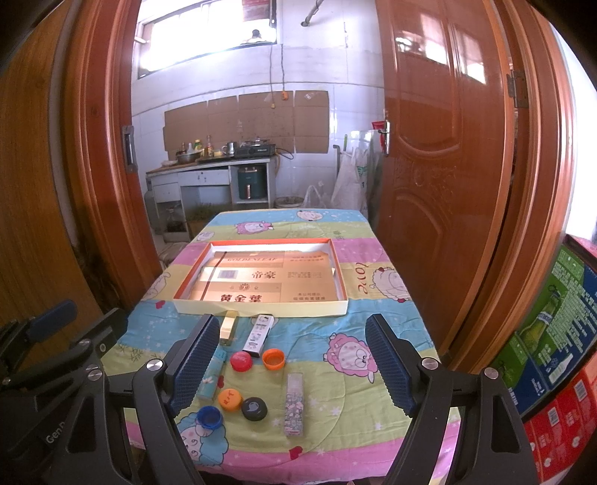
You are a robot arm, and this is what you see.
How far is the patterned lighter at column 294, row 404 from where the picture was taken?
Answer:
The camera is separated from the patterned lighter at column 294, row 404 by 21.9 cm.
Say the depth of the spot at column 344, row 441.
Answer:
Relative to the camera, the spot at column 344, row 441 sits at a depth of 18.7 cm.
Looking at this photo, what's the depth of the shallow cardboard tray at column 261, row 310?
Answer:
The shallow cardboard tray at column 261, row 310 sits 36.1 cm from the camera.
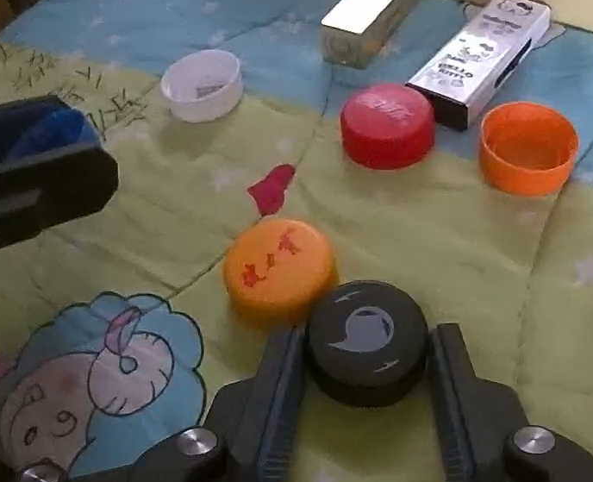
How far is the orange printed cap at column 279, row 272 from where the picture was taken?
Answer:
The camera is separated from the orange printed cap at column 279, row 272 by 13.5 cm.
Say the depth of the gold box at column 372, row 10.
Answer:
Relative to the camera, the gold box at column 372, row 10 sits at a depth of 18.9 cm.
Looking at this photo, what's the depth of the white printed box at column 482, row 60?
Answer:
The white printed box at column 482, row 60 sits 17.0 cm from the camera.
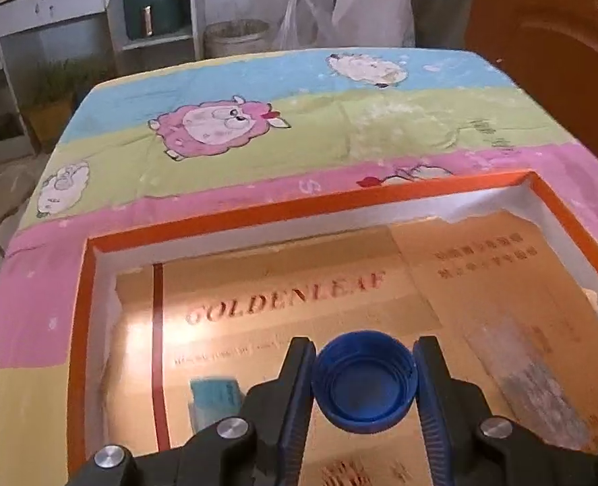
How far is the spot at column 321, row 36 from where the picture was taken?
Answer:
The camera is separated from the spot at column 321, row 36 by 115.7 cm.
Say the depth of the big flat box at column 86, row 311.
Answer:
Relative to the camera, the big flat box at column 86, row 311 sits at a depth of 20.1 cm.
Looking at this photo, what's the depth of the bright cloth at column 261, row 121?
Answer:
The bright cloth at column 261, row 121 sits 37.0 cm from the camera.
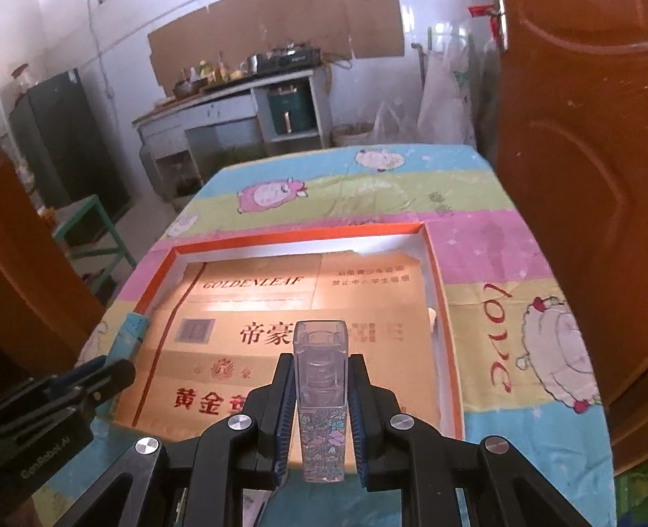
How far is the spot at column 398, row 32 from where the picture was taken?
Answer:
The camera is separated from the spot at column 398, row 32 by 150.4 cm.
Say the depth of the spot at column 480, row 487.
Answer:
Relative to the camera, the spot at column 480, row 487 sits at a depth of 5.1 cm.
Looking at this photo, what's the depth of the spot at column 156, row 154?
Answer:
The spot at column 156, row 154 sits 175.1 cm from the camera.
